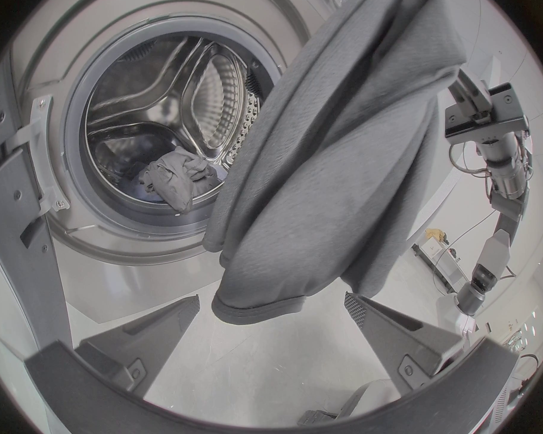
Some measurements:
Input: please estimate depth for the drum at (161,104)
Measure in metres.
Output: 0.290 m
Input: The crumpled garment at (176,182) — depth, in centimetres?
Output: 26.4 cm
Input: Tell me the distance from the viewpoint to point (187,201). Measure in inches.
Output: 11.1 in
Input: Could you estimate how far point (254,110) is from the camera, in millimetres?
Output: 429 mm
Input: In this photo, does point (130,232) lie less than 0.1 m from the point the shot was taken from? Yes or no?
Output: no
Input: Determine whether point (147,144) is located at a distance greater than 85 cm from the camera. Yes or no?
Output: no
